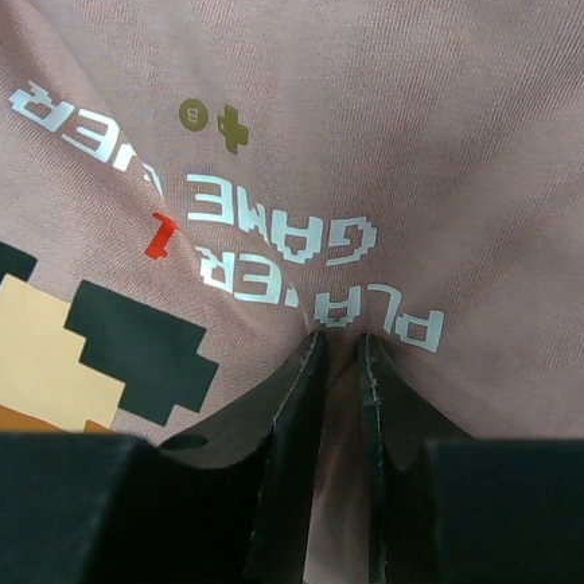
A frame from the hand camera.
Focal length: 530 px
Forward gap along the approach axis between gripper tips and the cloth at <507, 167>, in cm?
1.7 cm
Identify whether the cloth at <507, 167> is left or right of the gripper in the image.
Right
